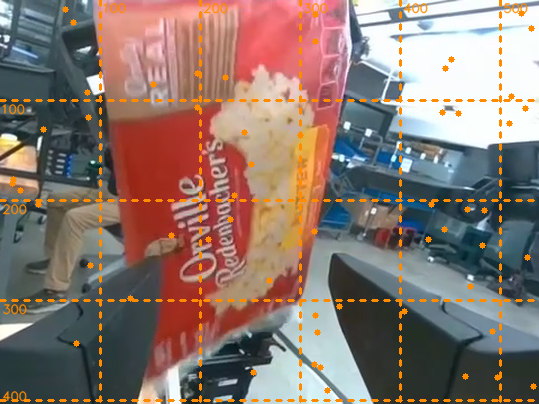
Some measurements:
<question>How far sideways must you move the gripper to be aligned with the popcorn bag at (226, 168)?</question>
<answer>Left 0.007 m.</answer>
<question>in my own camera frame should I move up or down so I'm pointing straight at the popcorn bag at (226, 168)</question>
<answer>Up.</answer>
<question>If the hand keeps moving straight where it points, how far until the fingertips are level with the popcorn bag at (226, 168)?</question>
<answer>~0.019 m.</answer>
